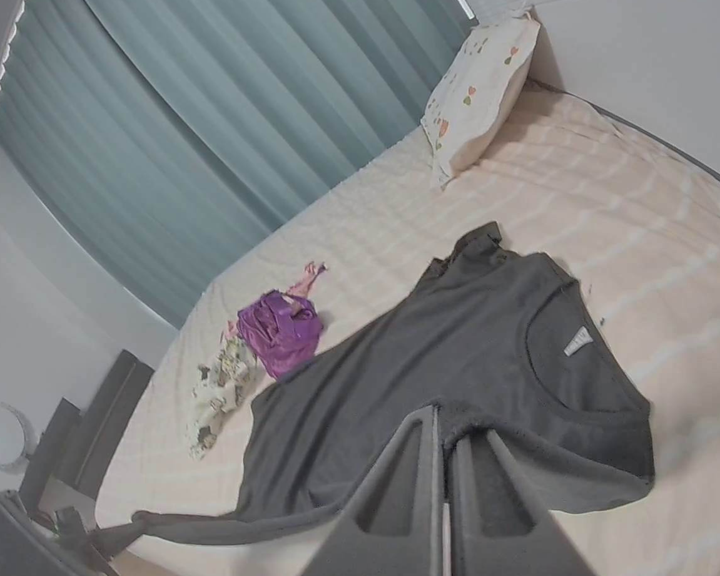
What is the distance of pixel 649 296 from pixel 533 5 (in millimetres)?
552

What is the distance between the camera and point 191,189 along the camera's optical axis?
6.343 feet

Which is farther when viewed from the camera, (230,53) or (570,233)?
(230,53)

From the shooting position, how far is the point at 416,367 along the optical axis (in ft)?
1.389

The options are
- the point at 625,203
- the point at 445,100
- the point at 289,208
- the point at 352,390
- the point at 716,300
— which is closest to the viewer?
the point at 716,300

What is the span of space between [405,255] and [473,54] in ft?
1.792

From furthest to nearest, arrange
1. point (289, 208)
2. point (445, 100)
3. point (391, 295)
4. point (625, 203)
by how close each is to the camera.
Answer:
point (289, 208)
point (445, 100)
point (391, 295)
point (625, 203)

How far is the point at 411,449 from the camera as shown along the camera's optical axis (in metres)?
0.078

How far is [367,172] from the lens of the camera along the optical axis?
1.259 m

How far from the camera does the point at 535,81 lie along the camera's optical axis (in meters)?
0.669

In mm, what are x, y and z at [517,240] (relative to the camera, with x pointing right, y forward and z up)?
(229, 434, 66)

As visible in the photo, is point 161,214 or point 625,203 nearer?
point 625,203

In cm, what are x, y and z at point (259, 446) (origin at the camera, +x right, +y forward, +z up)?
(-18.3, 55.5, -27.5)

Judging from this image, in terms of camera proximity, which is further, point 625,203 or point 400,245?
point 400,245

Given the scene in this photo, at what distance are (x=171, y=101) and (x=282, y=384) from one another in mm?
1829

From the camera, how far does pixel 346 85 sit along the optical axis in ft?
4.783

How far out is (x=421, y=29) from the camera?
4.072ft

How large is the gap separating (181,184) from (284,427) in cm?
190.9

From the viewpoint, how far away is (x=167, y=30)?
1.335 meters

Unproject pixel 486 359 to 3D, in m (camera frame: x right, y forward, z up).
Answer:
(0.141, 0.349, -0.084)

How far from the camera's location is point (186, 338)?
151.1cm

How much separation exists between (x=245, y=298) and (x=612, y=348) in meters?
1.176

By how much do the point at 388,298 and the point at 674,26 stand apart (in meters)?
0.548
